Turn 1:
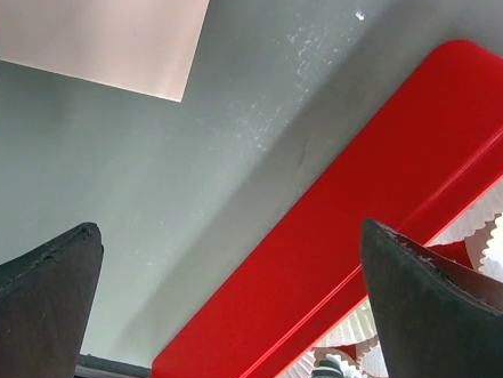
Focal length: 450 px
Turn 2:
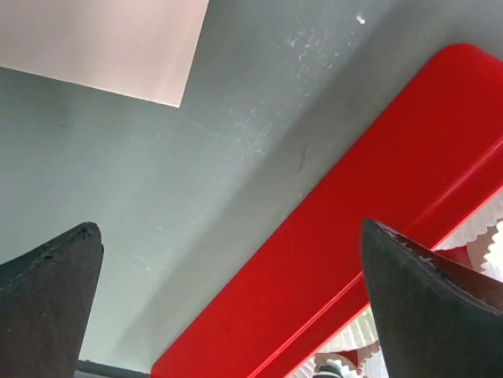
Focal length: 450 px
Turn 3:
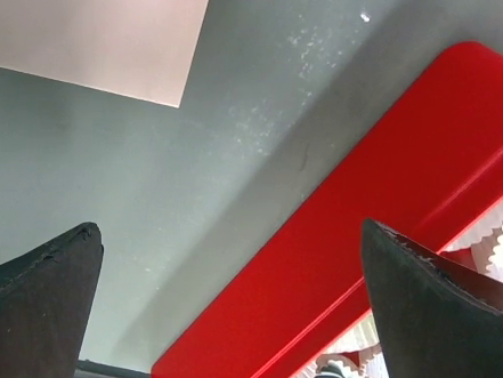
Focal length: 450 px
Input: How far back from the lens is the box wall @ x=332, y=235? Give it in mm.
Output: roughly 176 mm
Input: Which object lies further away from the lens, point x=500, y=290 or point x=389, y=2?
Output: point x=389, y=2
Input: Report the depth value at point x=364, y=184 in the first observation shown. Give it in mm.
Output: roughly 175 mm
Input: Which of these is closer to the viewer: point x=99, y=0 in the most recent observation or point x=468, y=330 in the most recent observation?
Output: point x=468, y=330 in the most recent observation
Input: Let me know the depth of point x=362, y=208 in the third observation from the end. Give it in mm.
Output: roughly 170 mm
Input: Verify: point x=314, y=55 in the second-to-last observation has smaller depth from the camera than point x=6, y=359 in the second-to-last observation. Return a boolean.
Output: false
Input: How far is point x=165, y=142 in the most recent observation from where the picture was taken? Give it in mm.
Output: roughly 177 mm
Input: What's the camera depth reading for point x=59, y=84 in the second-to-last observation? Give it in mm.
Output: roughly 160 mm
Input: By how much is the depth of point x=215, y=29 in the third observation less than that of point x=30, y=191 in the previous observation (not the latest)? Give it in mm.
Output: 28 mm
